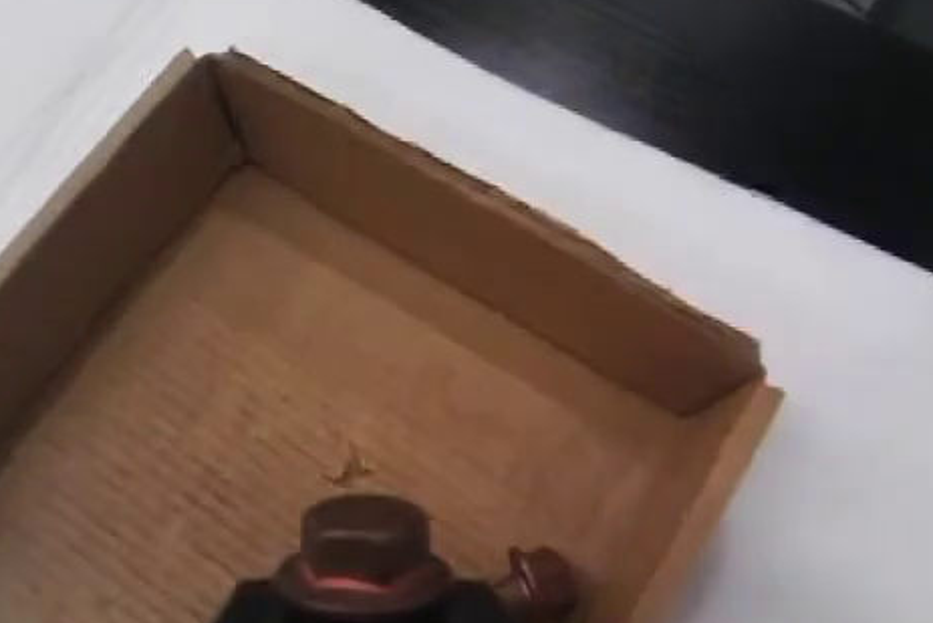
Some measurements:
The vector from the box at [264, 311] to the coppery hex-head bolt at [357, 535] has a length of 16 cm.
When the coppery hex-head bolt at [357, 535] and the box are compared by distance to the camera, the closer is the coppery hex-head bolt.
